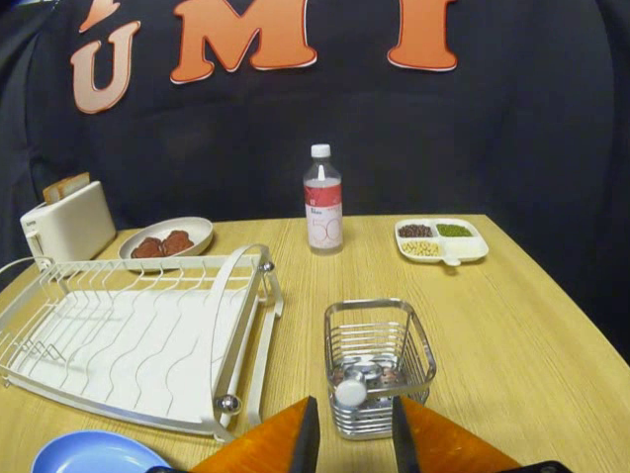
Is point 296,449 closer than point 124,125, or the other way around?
point 296,449

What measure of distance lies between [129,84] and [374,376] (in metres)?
0.891

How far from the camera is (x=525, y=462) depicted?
6.03 inches

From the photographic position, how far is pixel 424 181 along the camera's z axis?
2.228 feet

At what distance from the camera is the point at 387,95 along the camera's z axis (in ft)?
1.970

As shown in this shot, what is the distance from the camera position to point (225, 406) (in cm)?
18.4

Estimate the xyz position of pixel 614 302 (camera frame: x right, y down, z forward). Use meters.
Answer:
(0.741, 0.164, 0.533)

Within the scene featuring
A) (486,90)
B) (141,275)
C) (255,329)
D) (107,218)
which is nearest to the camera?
(255,329)

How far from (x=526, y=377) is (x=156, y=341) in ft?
1.336

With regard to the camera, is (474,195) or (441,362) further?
(474,195)

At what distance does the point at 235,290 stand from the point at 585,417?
0.442 metres

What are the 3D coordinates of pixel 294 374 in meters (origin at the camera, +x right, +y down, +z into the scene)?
(-0.024, 0.156, 0.296)

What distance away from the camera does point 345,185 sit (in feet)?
2.326

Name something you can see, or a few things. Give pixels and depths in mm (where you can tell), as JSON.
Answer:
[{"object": "square wire basket", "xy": [378, 360]}, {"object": "white wire dish rack", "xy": [126, 336]}, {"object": "wooden table", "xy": [531, 366], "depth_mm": 254}]

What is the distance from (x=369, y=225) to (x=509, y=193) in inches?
13.86

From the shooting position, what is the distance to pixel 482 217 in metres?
0.636

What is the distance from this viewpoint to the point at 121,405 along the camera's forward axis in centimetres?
23.7

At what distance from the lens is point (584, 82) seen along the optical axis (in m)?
0.473
